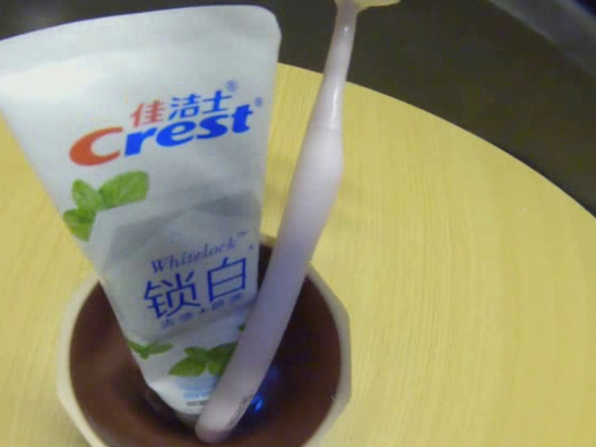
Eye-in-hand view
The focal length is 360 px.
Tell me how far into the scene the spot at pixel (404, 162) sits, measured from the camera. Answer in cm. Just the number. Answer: 29.8
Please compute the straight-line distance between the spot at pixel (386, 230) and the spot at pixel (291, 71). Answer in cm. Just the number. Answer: 21.0
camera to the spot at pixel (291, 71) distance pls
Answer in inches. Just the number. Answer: 13.2
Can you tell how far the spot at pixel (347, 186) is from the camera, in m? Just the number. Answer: 0.263
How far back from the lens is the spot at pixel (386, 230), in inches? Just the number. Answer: 9.9
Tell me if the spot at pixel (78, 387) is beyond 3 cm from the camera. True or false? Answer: True
